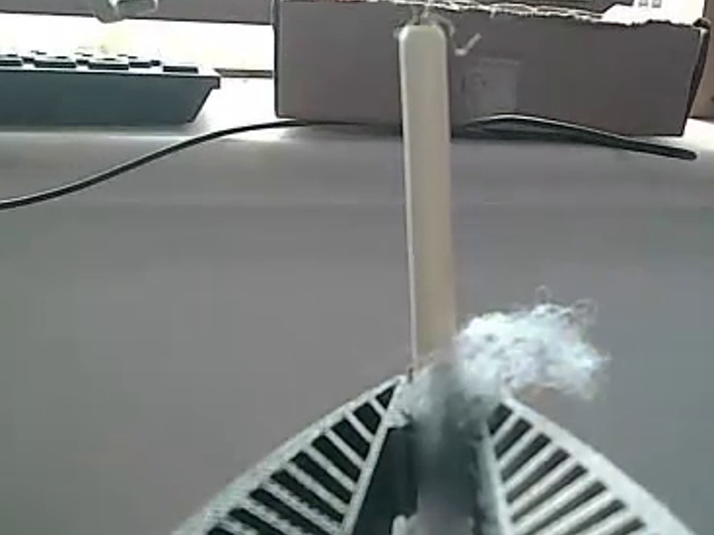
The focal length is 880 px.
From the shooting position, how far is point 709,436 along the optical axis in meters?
0.479

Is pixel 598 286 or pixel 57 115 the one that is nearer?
pixel 57 115

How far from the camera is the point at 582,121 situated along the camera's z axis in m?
0.386

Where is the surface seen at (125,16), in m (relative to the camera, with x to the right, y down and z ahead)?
(-0.172, -0.188, 0.683)

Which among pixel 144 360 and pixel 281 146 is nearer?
pixel 281 146

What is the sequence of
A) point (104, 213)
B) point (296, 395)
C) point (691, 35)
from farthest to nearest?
point (296, 395) > point (104, 213) > point (691, 35)

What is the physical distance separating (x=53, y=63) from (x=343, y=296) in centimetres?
16.0

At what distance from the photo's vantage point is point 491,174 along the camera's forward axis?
0.392 m

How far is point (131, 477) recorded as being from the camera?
0.441 m

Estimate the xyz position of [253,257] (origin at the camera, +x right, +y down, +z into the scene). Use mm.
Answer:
(-47, -4, 413)

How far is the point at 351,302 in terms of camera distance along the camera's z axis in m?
0.427

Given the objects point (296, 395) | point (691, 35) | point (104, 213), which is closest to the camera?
point (691, 35)

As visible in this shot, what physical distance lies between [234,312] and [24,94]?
0.129 m

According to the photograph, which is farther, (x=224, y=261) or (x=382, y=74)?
(x=224, y=261)

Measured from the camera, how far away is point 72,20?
2.306 feet

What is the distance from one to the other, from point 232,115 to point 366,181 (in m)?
0.065

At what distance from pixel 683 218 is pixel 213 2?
1.405ft

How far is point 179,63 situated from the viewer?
0.379 metres

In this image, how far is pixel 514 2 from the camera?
27.99 inches

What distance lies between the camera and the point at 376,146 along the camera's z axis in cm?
38.1

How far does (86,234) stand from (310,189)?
99 mm

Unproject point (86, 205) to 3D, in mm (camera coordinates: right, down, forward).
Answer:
(-114, -27, 390)

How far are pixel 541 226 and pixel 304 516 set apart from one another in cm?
33.6
